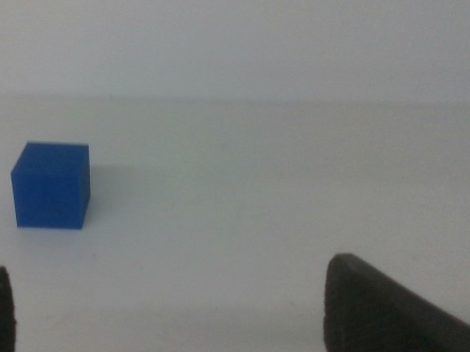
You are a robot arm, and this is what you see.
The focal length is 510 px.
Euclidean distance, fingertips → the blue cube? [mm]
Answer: 284 millimeters
